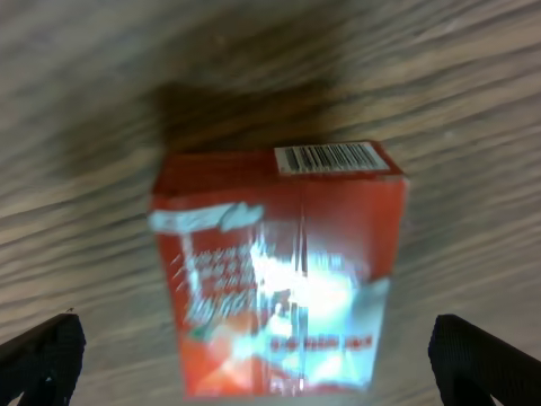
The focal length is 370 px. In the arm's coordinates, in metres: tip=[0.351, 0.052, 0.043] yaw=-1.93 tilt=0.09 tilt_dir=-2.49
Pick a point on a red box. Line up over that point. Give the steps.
Red box: at (275, 219)
Where the gripper would land: (247, 294)
Gap right in the picture ≈ 0.008 m
Gap up in the picture ≈ 0.024 m
Picture right, in the arm's axes = (cos(yaw), sin(yaw)) = (cos(-1.93), sin(-1.93)) = (-0.352, -0.936)
Picture up, in the arm's axes = (-sin(yaw), cos(yaw)) = (0.936, -0.352)
Move = gap right * picture right + gap up * picture up = 0.008 * (-0.352, -0.936) + 0.024 * (0.936, -0.352) = (0.020, -0.016) m
New position = tip + move = (0.351, 0.052) + (0.020, -0.016) = (0.371, 0.036) m
Length of the move = sqrt(0.020^2 + (-0.016)^2) = 0.026 m
Lined up already (within 0.02 m)? 0.026 >= 0.02, so no
